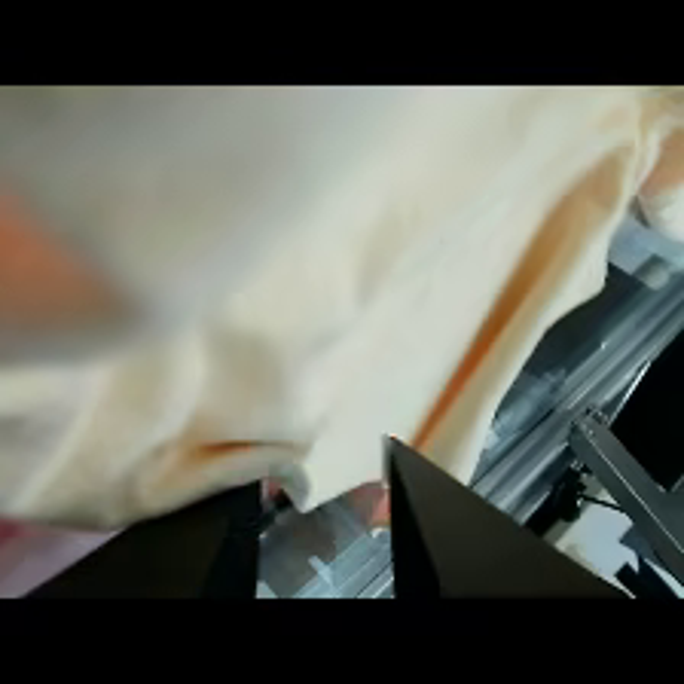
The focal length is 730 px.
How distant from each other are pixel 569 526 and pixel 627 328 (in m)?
0.227

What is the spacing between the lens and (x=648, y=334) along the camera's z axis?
1.916 feet

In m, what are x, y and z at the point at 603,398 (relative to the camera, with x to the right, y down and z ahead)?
(0.205, 0.032, 0.528)

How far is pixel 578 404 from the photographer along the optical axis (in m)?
0.516

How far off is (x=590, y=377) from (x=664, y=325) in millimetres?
110

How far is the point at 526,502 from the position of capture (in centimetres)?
61.7

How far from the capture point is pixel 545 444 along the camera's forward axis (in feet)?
1.605

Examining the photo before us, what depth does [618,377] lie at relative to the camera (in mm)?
547

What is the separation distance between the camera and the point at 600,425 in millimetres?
506

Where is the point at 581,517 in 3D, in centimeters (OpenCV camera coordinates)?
(24.4, 15.3, 68.0)

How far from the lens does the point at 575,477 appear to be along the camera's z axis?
649 millimetres

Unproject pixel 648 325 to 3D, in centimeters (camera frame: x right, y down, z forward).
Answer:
(26.5, -2.3, 58.8)

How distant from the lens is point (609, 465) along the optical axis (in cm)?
47.4

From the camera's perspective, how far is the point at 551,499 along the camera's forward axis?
0.664 meters
